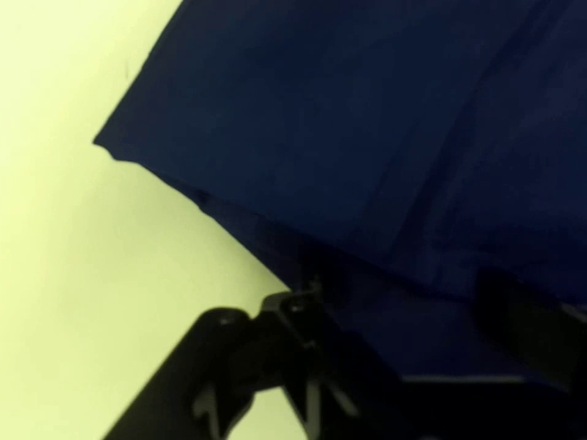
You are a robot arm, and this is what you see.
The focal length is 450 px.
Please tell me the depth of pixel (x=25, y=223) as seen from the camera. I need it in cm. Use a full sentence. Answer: The camera sees pixel (x=25, y=223) at a depth of 21.5 cm.
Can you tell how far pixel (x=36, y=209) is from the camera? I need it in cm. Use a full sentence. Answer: Seen from the camera, pixel (x=36, y=209) lies at a depth of 21.2 cm.
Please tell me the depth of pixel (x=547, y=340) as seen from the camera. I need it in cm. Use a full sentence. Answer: Pixel (x=547, y=340) lies at roughly 9.7 cm from the camera.
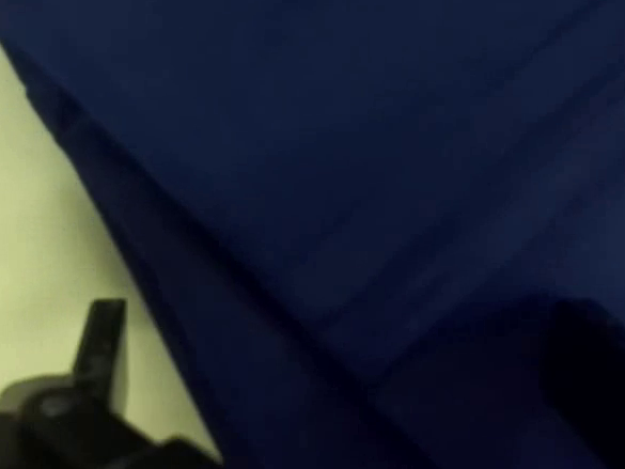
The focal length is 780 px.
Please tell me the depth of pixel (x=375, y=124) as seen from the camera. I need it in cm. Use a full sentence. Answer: The camera sees pixel (x=375, y=124) at a depth of 16.0 cm.
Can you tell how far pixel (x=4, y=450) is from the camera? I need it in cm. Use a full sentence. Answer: Seen from the camera, pixel (x=4, y=450) lies at a depth of 10.7 cm.
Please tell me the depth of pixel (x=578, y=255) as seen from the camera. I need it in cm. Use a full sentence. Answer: Pixel (x=578, y=255) lies at roughly 16.8 cm from the camera.
